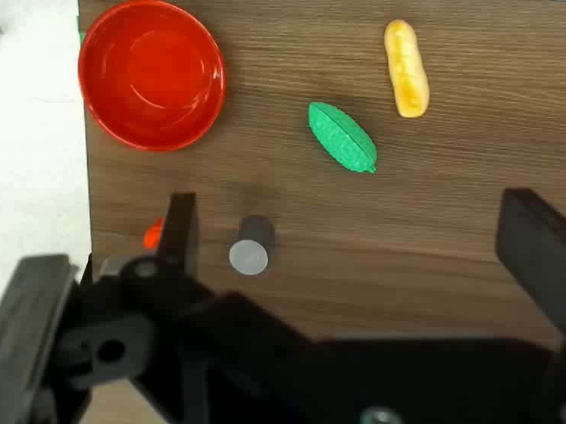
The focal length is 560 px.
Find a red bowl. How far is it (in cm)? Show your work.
Position in the image: (152, 74)
Edges: (78, 74), (226, 74)
Size in the image = 226 − 78 = 148 px
True size ≈ 15.6 cm
Depth = focal length × true size ÷ size in the image = 560 × 15.6 ÷ 148 = 59.0 cm
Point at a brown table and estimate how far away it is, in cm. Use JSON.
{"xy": [561, 129], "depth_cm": 57.2}
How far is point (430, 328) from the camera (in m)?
0.67
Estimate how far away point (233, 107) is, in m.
0.63
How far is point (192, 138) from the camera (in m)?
0.60
